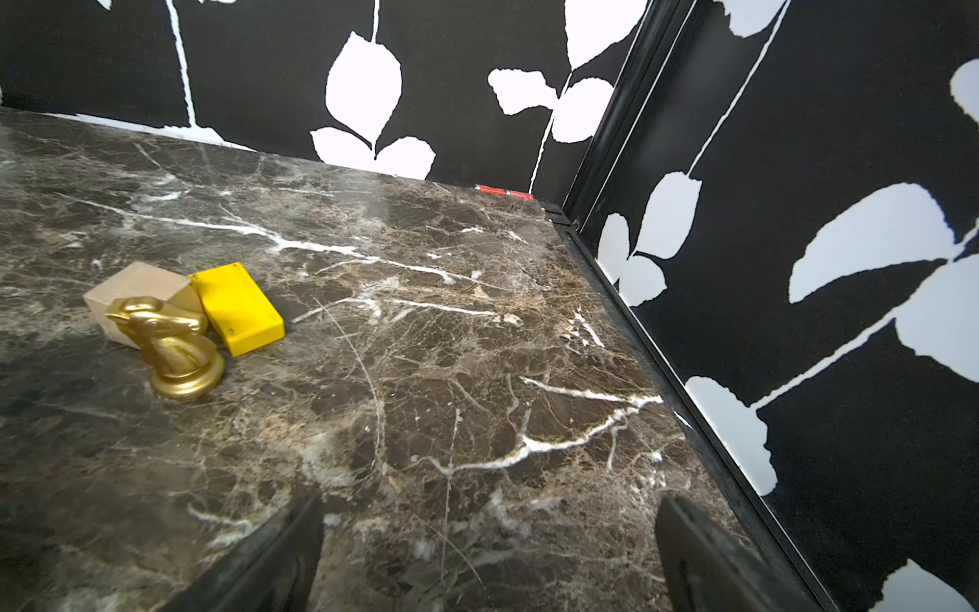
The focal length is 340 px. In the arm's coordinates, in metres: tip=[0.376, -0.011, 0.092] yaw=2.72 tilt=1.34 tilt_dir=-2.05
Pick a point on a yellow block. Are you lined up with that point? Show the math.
Yellow block: at (237, 308)
Going straight down, the gripper lands at: (439, 593)
Error right in the picture ~ -0.135 m
Error up in the picture ~ 0.113 m
Picture right, in the arm's axes = (cos(yaw), sin(yaw)) = (cos(2.72), sin(2.72)) = (-0.912, 0.409)
Picture up, in the arm's axes = (-sin(yaw), cos(yaw)) = (-0.409, -0.912)
Move = error right * picture right + error up * picture up = -0.135 * (-0.912, 0.409) + 0.113 * (-0.409, -0.912) = (0.077, -0.158) m
New position = tip + move = (0.376, -0.011) + (0.077, -0.158) = (0.453, -0.169) m
Length of the move = sqrt(0.077**2 + (-0.158)**2) = 0.176 m
Lined up (within 0.02 m)? 0.176 >= 0.02, so no
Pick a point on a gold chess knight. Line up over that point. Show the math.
Gold chess knight: at (176, 344)
Going straight down, the gripper lands at: (439, 593)
Error right in the picture ~ -0.136 m
Error up in the picture ~ 0.069 m
Picture right, in the arm's axes = (cos(yaw), sin(yaw)) = (cos(2.72), sin(2.72)) = (-0.912, 0.409)
Picture up, in the arm's axes = (-sin(yaw), cos(yaw)) = (-0.409, -0.912)
Move = error right * picture right + error up * picture up = -0.136 * (-0.912, 0.409) + 0.069 * (-0.409, -0.912) = (0.096, -0.119) m
New position = tip + move = (0.376, -0.011) + (0.096, -0.119) = (0.472, -0.130) m
Length of the move = sqrt(0.096**2 + (-0.119)**2) = 0.153 m
Lined up to begin with (within 0.02 m)? 0.153 >= 0.02, so no
